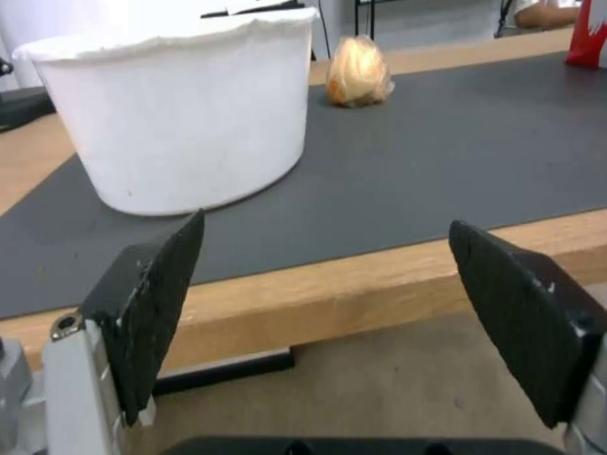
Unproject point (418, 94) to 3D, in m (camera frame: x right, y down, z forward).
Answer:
(0.153, -0.133, 0.423)

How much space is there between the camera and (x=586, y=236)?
0.180 metres

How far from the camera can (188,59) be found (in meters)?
0.177

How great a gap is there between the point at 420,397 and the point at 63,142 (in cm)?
98.5

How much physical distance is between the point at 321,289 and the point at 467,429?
93.8 centimetres

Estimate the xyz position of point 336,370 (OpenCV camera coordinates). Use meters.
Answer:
(0.110, 0.355, 1.055)

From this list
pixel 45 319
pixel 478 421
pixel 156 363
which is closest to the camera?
pixel 156 363

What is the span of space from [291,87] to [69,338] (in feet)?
0.644

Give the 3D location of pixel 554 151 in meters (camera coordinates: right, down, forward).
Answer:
(0.207, -0.047, 0.260)

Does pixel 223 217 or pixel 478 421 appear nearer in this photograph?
pixel 223 217

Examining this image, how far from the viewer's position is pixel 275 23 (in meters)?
0.194

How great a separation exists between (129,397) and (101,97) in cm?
15.6

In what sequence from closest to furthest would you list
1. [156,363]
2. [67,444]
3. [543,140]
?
[67,444] → [156,363] → [543,140]

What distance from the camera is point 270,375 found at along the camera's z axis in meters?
1.062

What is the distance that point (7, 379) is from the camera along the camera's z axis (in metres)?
0.067

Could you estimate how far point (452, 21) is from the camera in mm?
2890

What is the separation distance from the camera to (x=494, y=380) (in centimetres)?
97.9

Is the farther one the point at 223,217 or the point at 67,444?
the point at 223,217

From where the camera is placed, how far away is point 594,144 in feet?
0.865

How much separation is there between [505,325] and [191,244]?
4.06 inches

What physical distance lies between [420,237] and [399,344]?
3.297 ft

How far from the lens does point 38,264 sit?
7.89 inches

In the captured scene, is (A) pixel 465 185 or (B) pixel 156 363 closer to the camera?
(B) pixel 156 363
